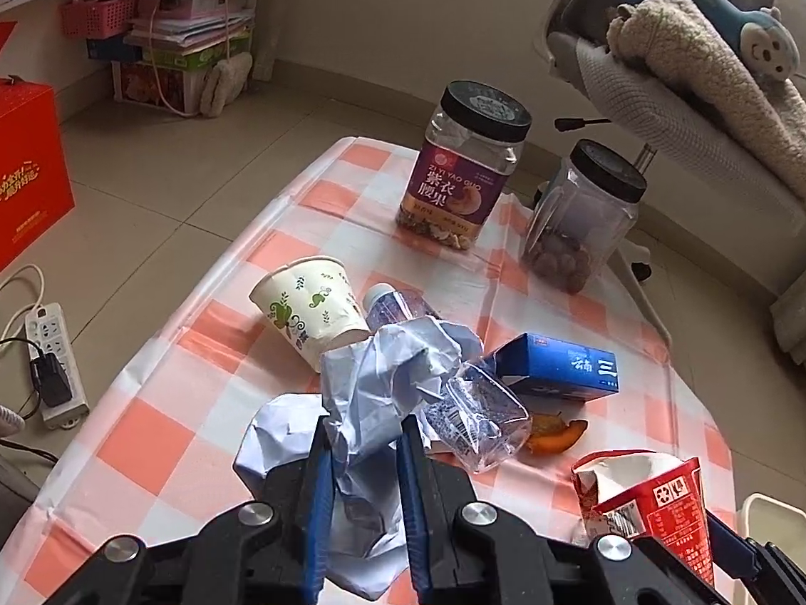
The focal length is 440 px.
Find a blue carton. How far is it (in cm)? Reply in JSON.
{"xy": [557, 371], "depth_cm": 34.0}
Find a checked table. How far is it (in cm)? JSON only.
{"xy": [162, 444], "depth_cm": 28.5}
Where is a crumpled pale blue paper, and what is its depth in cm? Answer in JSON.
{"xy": [376, 394], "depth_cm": 11.9}
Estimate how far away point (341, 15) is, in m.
1.071
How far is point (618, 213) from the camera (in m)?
0.402
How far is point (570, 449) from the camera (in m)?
0.358
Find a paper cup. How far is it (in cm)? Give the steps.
Location: (313, 300)
Endpoints: (281, 332), (349, 283)
Apparent span = sqrt((349 - 281)^2 + (332 - 283)^2) = 84 px
Physical span: about 6.8 cm
Depth = focal length * physical span / apparent span = 440 * 6.8 / 84 = 35.6 cm
